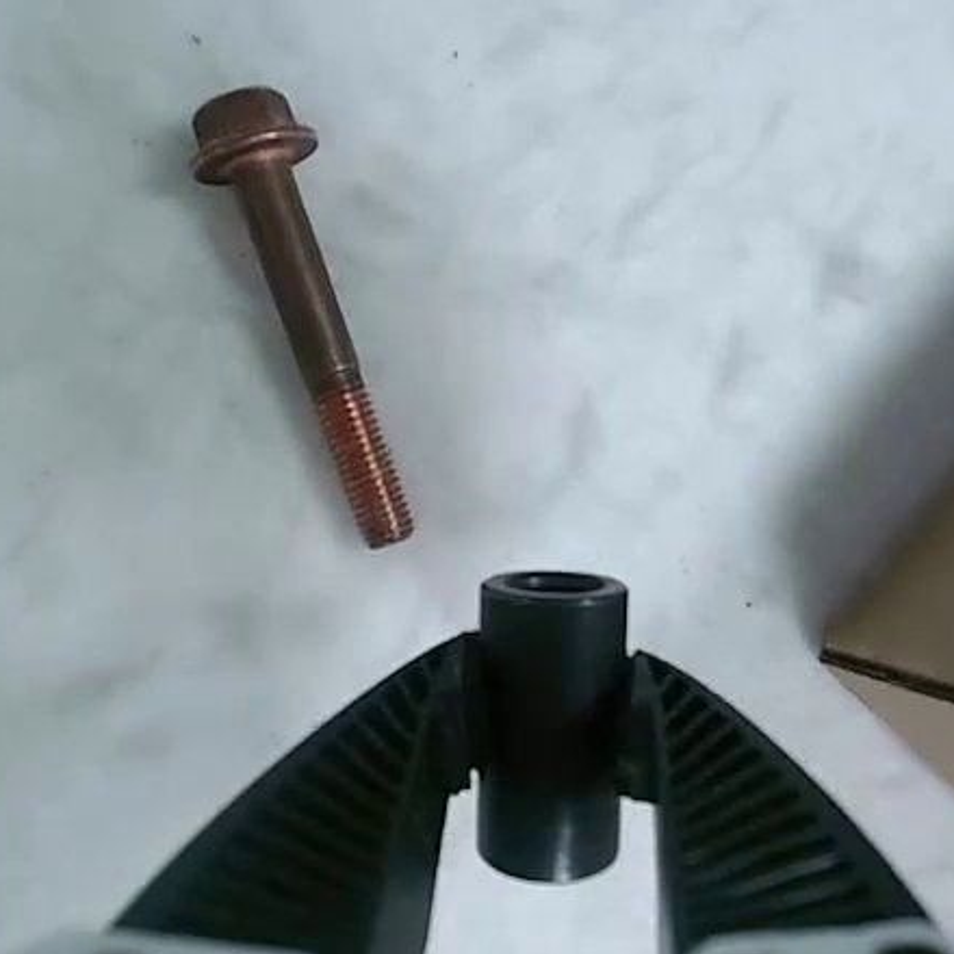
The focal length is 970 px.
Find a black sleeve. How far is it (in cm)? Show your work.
Location: (551, 740)
Edges: (489, 726), (624, 728)
Apparent span = √((624 − 489)² + (728 − 726)²) = 135 px
Physical span ≈ 1.7 cm
Distance from the camera = focal length × physical span / apparent span = 970 × 1.7 / 135 = 12.2 cm
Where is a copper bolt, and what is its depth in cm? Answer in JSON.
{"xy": [304, 304], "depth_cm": 15.5}
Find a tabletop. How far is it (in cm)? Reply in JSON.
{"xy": [779, 285], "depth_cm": 17.9}
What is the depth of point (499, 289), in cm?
16.9
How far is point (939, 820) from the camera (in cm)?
18.6
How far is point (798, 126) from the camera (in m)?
0.18
